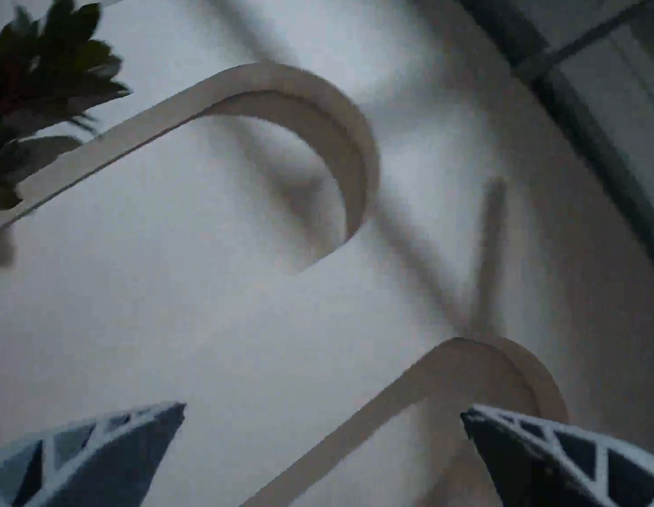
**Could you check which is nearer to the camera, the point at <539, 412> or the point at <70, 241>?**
point at <70, 241>

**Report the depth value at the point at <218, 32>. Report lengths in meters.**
1.66

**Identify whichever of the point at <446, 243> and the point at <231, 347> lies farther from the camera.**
point at <446, 243>

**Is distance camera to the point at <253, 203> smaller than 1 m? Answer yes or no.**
no

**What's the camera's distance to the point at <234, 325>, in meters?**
1.41

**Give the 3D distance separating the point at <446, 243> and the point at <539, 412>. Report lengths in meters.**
0.87

